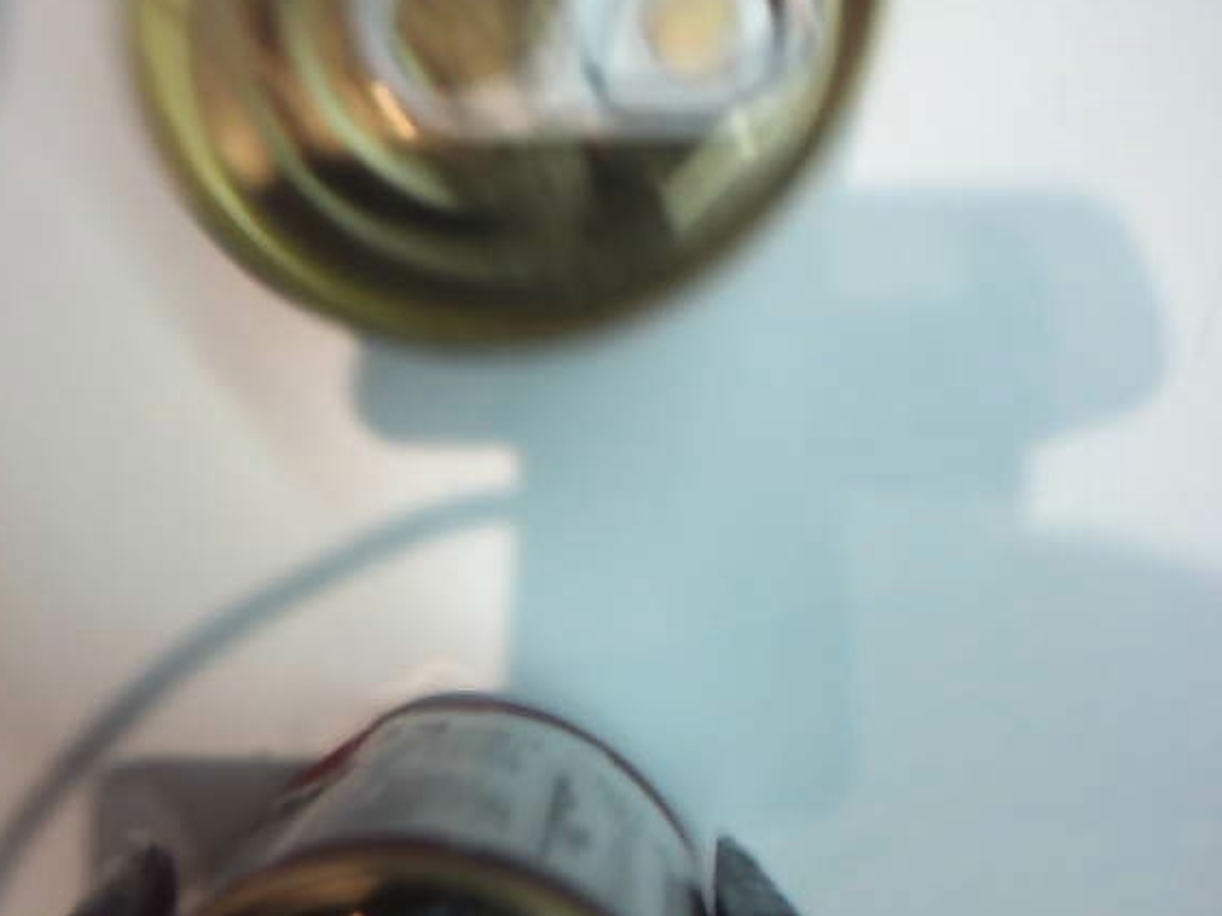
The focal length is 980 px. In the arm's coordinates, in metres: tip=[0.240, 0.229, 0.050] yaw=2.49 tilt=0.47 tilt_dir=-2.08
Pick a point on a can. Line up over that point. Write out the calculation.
Can: pixel (448, 146)
Spot straight below the gripper: (447, 854)
Gap right in the picture ≈ 0.002 m
Gap up in the picture ≈ 0.063 m
Picture right, in the arm's axes = (cos(yaw), sin(yaw)) = (cos(2.49), sin(2.49)) = (-0.795, 0.606)
Picture up, in the arm's axes = (-sin(yaw), cos(yaw)) = (-0.606, -0.795)
Move = gap right * picture right + gap up * picture up = 0.002 * (-0.795, 0.606) + 0.063 * (-0.606, -0.795) = (-0.040, -0.049) m
Goal = tip + move = (0.240, 0.229) + (-0.040, -0.049) = (0.200, 0.180) m
Distance to move = sqrt((-0.040)^2 + (-0.049)^2) = 0.063 m
Lined up before moving (within 0.02 m)? 0.063 >= 0.02, so no
